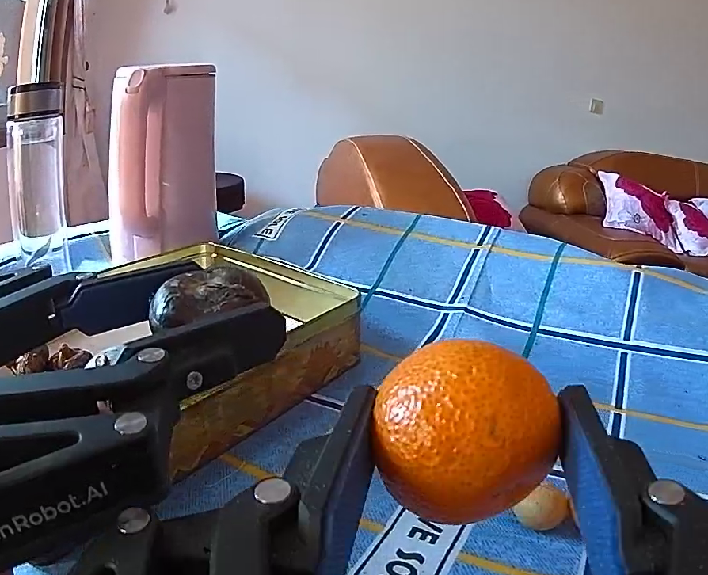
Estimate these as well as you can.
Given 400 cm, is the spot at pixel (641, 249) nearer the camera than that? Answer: yes
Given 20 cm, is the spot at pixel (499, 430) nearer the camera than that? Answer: yes
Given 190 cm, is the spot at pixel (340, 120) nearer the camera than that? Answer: no
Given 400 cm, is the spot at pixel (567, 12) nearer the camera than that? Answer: yes
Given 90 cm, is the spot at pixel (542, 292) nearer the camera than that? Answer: yes
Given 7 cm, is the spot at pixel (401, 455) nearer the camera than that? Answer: no
